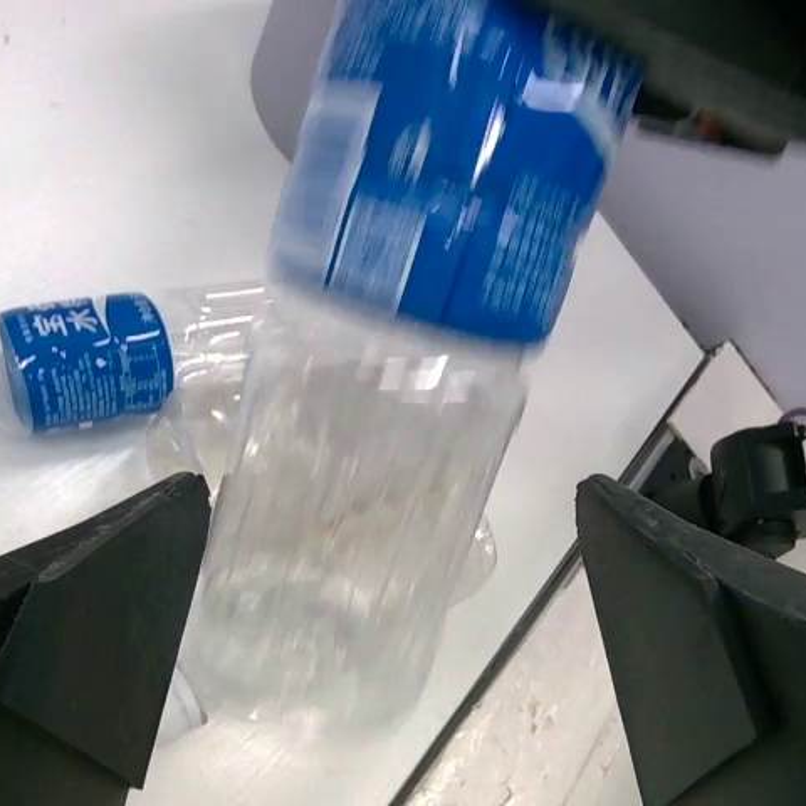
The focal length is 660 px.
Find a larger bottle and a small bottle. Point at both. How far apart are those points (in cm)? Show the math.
Larger bottle: at (465, 121), depth ≈ 12.0 cm
Small bottle: at (84, 361), depth ≈ 29.8 cm
Offset in the image plane ≈ 16.4 cm
Depth offset = 29.8 - 12.0 = 17.8 cm
Total distance = sqrt(offset in the image plane^2 + depth offset^2) = sqrt(16.4^2 + 17.8^2) = 24.2 cm
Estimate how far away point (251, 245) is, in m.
0.44
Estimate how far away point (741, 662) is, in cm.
7.7
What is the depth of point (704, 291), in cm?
73.6
